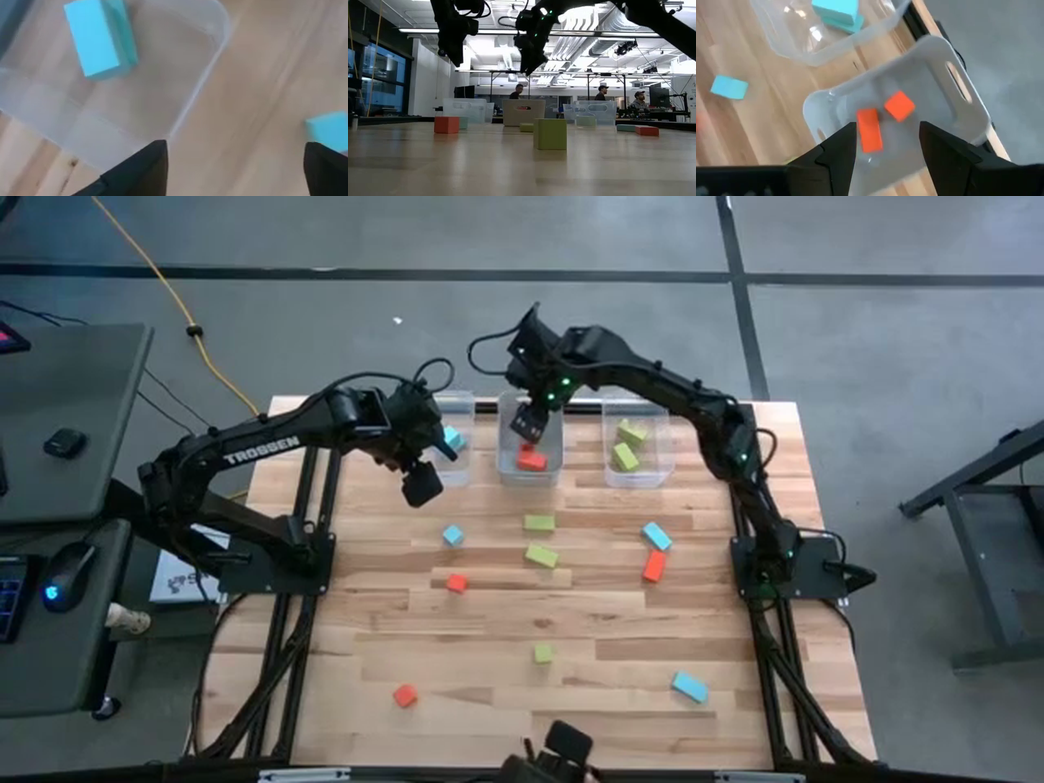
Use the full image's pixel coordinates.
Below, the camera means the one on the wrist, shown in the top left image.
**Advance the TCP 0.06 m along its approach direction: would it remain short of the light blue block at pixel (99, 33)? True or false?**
true

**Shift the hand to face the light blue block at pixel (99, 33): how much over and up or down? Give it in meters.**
left by 0.101 m, up by 0.026 m

